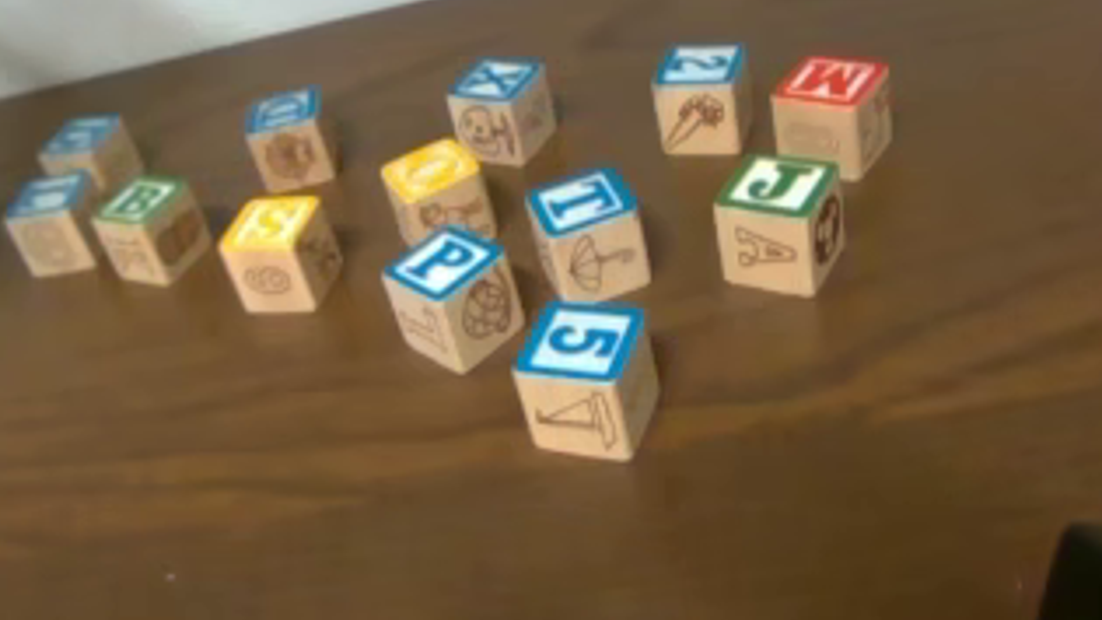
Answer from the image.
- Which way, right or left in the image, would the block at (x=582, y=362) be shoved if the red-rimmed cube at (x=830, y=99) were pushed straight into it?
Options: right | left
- left
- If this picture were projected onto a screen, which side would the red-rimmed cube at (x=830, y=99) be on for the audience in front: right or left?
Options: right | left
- right
